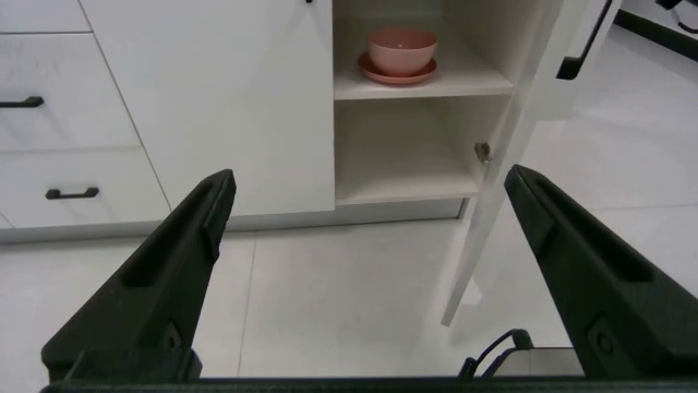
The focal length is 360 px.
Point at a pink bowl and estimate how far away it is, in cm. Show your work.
Location: (396, 37)
Opposite edges: (369, 51), (434, 51)
Apparent size = 434 - 369 = 65 px
Real size ≈ 12.9 cm
Depth = focal length * real size / apparent size = 360 * 12.9 / 65 = 71.4 cm
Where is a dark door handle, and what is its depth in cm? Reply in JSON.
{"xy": [91, 192], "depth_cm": 76.0}
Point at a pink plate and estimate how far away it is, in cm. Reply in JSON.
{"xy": [374, 74], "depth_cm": 72.2}
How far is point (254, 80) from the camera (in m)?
0.65
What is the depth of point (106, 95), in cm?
63.9
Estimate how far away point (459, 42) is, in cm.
89.1
